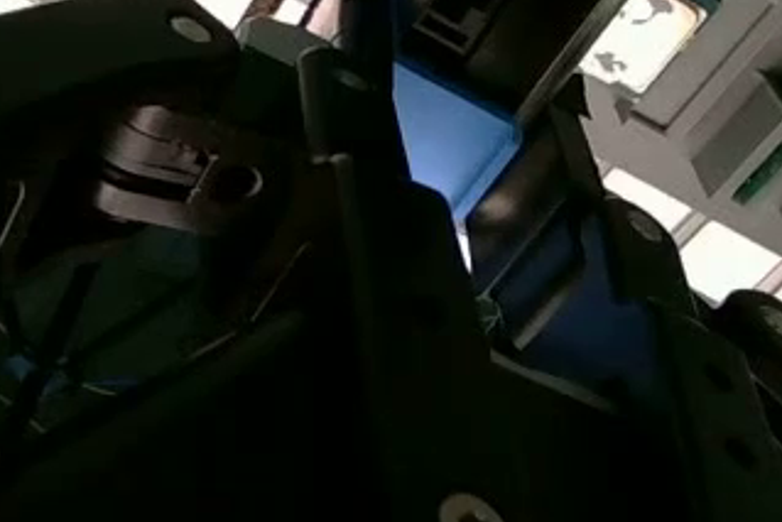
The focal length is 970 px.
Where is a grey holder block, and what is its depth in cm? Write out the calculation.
Pixel: (753, 121)
Opposite edges: (696, 178), (778, 96)
Apparent span = sqrt((778 - 696)**2 + (178 - 96)**2) = 116 px
Real span ~ 3.4 cm
Depth = focal length * real span / apparent span = 970 * 3.4 / 116 = 28.4 cm
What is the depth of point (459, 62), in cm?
12.9
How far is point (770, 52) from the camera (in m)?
0.284
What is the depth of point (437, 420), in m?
0.072
